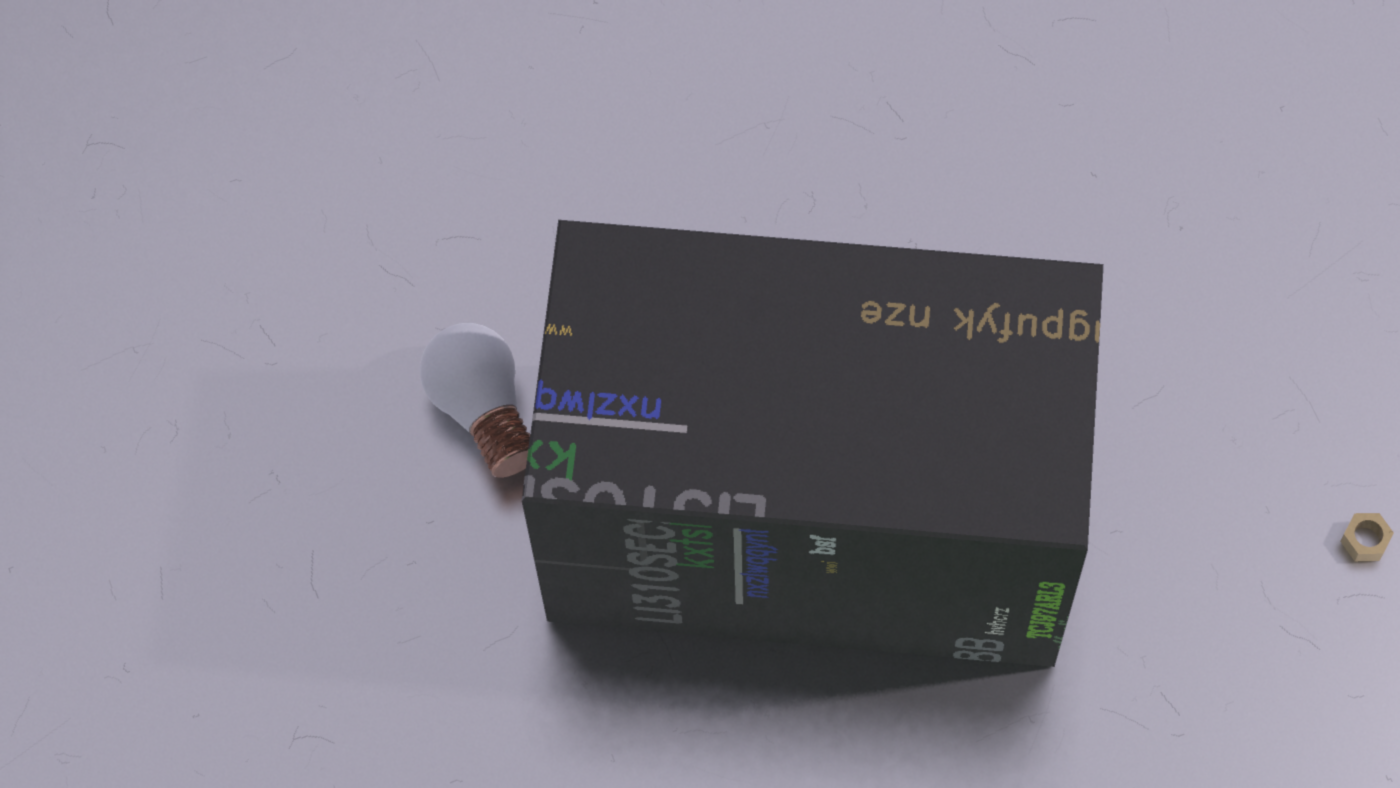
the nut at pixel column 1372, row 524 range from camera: 68.6 cm
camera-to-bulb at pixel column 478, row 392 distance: 68.6 cm
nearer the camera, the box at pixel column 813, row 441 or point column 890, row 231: the box at pixel column 813, row 441
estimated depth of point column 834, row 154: 72.7 cm
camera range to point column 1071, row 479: 61.2 cm
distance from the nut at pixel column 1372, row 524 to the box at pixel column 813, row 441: 14.6 cm
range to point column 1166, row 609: 68.3 cm
